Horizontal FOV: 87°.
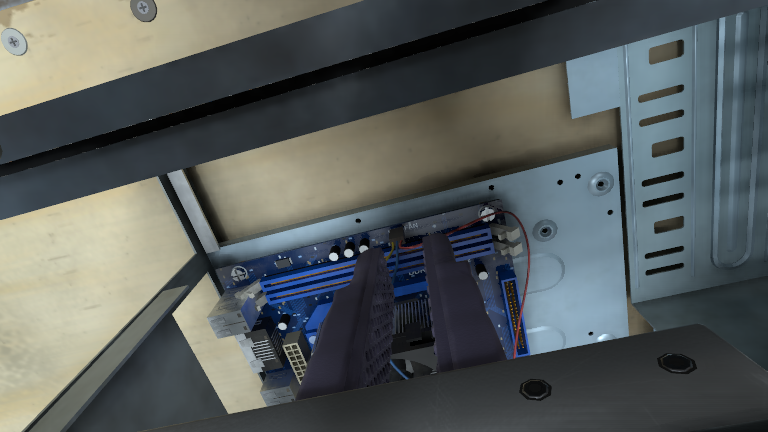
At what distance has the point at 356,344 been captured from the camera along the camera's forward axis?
10.9cm

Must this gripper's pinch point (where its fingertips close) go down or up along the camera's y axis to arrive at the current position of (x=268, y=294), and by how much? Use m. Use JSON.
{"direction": "down", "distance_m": 0.025}

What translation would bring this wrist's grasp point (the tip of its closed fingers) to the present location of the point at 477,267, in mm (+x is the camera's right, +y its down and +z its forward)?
(44, 8, 55)

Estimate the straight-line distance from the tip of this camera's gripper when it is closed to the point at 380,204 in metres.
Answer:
0.067

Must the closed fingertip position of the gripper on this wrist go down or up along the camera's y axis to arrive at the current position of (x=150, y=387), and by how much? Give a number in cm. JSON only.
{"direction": "down", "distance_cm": 5.5}

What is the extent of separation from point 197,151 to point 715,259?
293 millimetres

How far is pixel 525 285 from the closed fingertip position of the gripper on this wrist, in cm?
9.7

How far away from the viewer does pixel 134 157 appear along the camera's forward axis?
6.9cm

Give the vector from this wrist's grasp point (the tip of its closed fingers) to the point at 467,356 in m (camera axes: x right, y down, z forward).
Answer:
(0.008, 0.009, -0.093)

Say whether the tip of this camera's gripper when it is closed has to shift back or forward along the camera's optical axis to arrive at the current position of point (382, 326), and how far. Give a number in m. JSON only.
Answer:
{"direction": "back", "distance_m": 0.046}

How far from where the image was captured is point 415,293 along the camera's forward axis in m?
0.250

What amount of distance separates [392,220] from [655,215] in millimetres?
154

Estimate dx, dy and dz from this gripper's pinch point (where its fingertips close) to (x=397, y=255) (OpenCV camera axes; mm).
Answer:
(-4, -2, 24)

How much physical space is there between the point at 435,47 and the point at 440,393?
56mm

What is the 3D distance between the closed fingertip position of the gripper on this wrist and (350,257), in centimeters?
6.3

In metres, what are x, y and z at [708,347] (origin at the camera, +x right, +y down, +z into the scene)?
(0.049, 0.020, 0.061)

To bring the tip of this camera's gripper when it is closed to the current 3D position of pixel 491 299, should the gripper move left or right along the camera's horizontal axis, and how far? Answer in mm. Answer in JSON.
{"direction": "right", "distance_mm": 56}

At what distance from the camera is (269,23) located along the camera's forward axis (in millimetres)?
213

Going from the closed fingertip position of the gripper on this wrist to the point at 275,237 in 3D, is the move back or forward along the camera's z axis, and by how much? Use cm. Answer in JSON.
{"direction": "forward", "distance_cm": 6.3}

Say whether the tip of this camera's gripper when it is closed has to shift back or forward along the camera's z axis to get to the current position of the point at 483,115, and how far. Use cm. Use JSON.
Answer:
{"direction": "forward", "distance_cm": 4.5}
